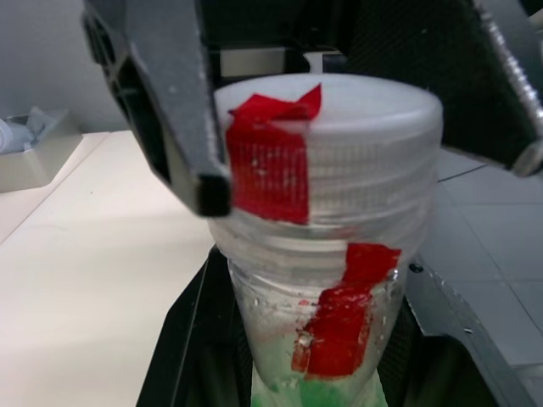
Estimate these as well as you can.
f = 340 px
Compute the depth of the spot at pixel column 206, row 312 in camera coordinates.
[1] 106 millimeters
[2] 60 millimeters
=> 2
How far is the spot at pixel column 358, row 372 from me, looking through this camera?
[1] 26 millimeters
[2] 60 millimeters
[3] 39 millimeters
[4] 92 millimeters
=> 2
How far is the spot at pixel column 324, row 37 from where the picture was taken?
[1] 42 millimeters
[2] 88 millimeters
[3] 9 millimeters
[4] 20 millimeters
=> 2
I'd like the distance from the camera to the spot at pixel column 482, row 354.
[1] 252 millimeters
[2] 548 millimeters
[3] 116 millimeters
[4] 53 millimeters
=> 4
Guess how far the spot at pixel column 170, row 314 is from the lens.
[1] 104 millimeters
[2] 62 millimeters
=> 2
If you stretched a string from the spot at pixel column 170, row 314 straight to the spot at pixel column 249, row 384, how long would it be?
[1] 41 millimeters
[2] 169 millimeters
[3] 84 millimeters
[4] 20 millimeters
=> 4
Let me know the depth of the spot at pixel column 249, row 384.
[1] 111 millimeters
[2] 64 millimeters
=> 2
